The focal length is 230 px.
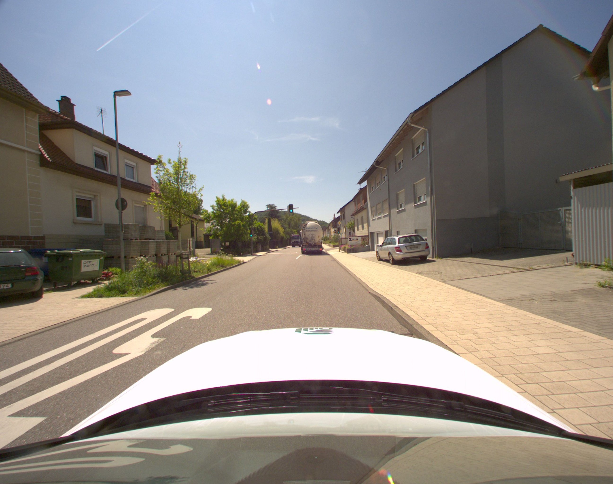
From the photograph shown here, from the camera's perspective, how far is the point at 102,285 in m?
8.38

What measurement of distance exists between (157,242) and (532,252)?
58.9ft

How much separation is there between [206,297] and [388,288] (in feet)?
16.9

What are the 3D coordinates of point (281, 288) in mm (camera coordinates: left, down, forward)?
(946, 1543, 7488)

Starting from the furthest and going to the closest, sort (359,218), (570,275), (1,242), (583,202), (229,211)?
(359,218) → (229,211) → (1,242) → (583,202) → (570,275)

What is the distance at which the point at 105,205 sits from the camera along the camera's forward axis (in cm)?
1321

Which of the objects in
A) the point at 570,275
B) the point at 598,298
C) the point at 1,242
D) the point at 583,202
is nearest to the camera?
the point at 598,298

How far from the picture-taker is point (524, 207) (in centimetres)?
1133

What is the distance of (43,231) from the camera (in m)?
10.1

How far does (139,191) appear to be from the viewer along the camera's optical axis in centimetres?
1544

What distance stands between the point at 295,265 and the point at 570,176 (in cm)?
1198

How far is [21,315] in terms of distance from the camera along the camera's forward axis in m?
5.07

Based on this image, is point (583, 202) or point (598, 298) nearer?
point (598, 298)

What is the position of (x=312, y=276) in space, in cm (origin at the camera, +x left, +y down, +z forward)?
(-6, 153, 1003)

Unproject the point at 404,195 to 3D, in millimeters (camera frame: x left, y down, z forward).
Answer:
(-6430, -3102, 15807)

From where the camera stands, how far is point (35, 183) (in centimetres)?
993

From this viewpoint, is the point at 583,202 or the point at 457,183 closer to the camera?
the point at 583,202

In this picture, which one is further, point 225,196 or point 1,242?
point 225,196

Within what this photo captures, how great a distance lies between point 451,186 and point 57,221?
744 inches

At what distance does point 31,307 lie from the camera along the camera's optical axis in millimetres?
5815

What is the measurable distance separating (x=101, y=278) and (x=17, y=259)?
3.08 meters

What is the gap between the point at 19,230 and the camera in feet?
30.5

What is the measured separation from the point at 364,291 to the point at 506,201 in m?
9.81
